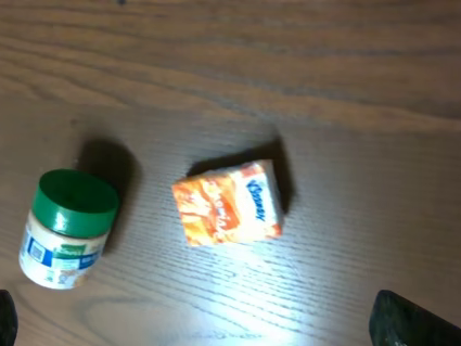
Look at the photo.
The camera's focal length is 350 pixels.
Using clock directions with 12 straight ahead, is the green-lidded jar located at column 67, row 229 nearer 3 o'clock or 9 o'clock for someone in front of the camera facing it? -> 3 o'clock
If the image were flipped only top to bottom, which side of the orange packet located at column 230, row 204 would the green-lidded jar located at column 67, row 229 be on, right or left? -> Left
